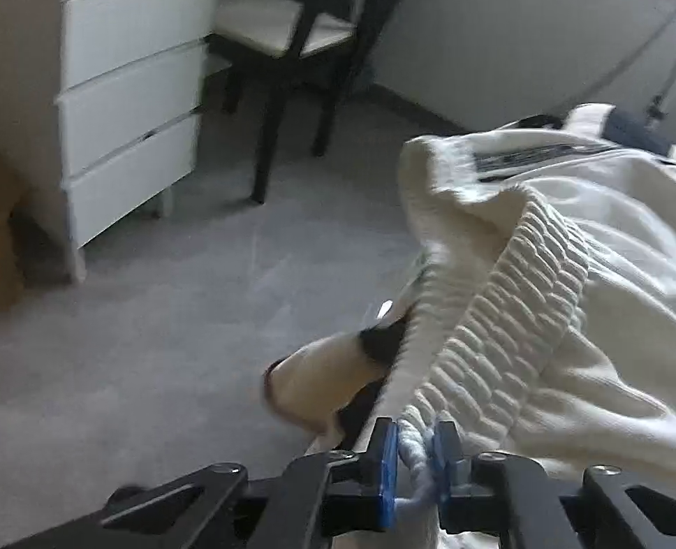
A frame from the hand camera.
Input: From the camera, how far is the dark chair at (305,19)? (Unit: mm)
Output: The camera is 1050 mm from the dark chair at (305,19).
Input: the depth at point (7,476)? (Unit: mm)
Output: It's roughly 753 mm from the lens.
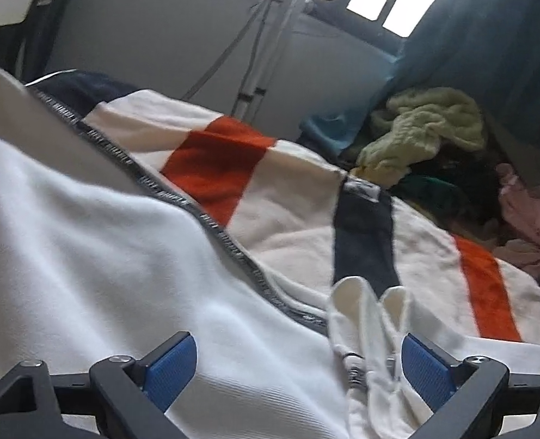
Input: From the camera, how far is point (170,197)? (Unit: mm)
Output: The camera is 311 mm from point (170,197).
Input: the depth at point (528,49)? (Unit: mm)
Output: It's roughly 1376 mm from the lens.
